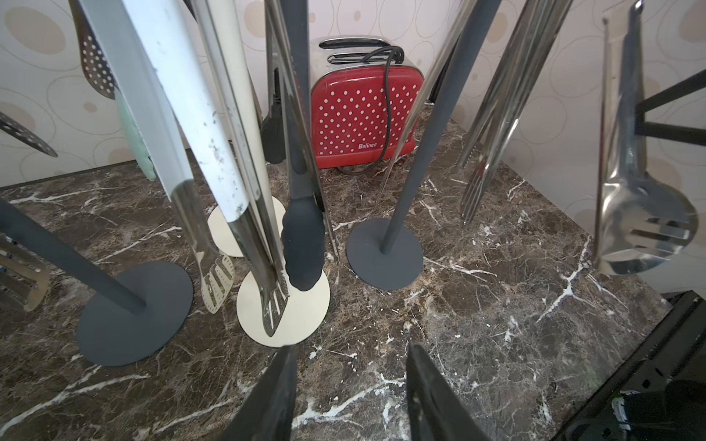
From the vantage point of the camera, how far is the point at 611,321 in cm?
41.1

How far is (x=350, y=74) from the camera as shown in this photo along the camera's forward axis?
0.431 m

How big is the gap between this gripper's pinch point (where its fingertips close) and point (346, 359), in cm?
27.9

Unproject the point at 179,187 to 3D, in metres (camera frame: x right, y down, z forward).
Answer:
(-0.098, -0.017, 0.142)

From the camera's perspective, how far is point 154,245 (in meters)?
0.413

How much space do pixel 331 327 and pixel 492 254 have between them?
327 millimetres

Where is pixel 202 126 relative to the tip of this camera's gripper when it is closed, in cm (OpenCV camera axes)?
(-6.4, -8.8, 1.1)

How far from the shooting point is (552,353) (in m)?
0.372

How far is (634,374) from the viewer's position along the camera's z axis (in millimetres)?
356

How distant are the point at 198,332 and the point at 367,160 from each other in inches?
17.18

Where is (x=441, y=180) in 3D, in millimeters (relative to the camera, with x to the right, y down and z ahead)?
(215, -85, 577)

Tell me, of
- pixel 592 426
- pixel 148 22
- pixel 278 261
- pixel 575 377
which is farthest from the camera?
pixel 575 377

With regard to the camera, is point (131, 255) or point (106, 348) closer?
point (106, 348)

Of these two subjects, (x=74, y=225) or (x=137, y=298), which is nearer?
(x=137, y=298)

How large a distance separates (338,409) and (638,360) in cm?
46.0

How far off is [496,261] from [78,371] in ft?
2.090

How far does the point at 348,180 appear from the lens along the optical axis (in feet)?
1.805

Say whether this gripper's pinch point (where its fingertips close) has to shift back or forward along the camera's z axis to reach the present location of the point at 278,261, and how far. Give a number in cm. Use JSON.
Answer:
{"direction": "forward", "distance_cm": 9.8}

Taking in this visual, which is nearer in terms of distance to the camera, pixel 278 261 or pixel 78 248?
pixel 278 261

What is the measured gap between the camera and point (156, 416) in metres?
0.288

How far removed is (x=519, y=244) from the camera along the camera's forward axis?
19.20 inches

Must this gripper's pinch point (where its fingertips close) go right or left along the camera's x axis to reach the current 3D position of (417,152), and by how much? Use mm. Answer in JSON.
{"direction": "right", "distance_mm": 79}

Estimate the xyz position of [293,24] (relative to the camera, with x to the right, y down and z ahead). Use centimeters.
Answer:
(-2.8, -9.0, 12.1)

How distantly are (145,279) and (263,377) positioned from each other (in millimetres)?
415

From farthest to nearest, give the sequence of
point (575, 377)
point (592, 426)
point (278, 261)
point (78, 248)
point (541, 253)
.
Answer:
point (541, 253) → point (78, 248) → point (575, 377) → point (592, 426) → point (278, 261)

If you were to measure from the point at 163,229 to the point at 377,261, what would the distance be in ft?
1.243

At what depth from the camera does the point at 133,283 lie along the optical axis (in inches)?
14.57
